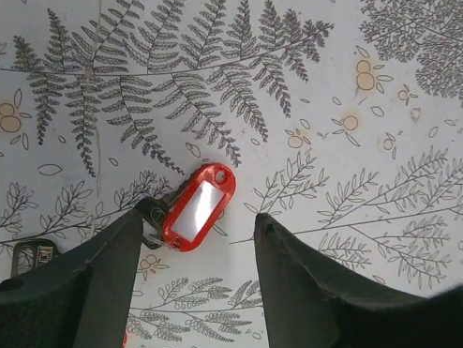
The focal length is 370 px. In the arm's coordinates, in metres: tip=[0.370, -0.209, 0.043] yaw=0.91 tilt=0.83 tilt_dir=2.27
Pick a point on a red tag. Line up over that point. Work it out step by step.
Red tag: pixel (197, 209)
Spot straight below the gripper: (180, 209)
Offset right in the picture ≈ 0.009 m
Offset up in the picture ≈ 0.000 m
Picture right, in the arm's axes = (cos(yaw), sin(yaw)) = (cos(0.91), sin(0.91)) = (0.614, 0.790)
Picture up, in the arm's axes = (-sin(yaw), cos(yaw)) = (-0.790, 0.614)
Move = offset right · picture right + offset up · picture up = 0.009 · (0.614, 0.790) + 0.000 · (-0.790, 0.614) = (0.006, 0.007) m
New position = tip + move = (0.370, -0.209) + (0.006, 0.007) = (0.376, -0.202) m
Length of the move = √(0.006² + 0.007²) = 0.009 m
Lined up already (within 0.02 m)? 0.009 < 0.02, so yes
